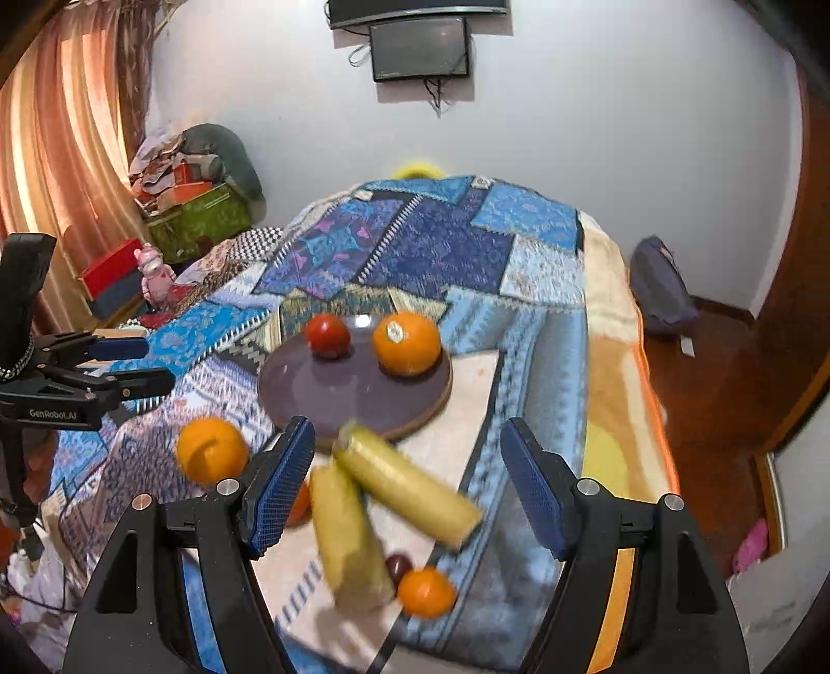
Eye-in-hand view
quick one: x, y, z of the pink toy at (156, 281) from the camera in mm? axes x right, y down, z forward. -825, -206, 816
